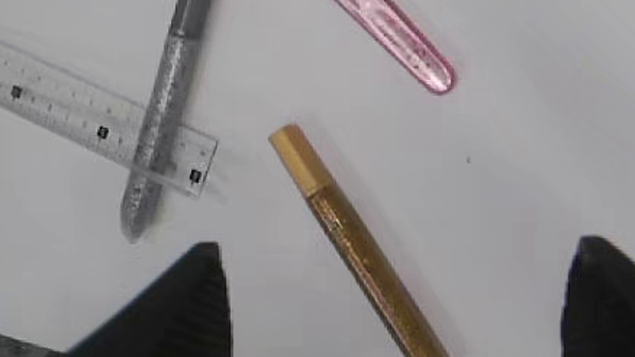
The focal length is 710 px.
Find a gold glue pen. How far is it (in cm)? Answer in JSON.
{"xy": [358, 254], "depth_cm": 30.6}
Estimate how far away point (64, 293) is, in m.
0.34
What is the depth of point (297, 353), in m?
0.33
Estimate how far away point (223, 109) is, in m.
0.33
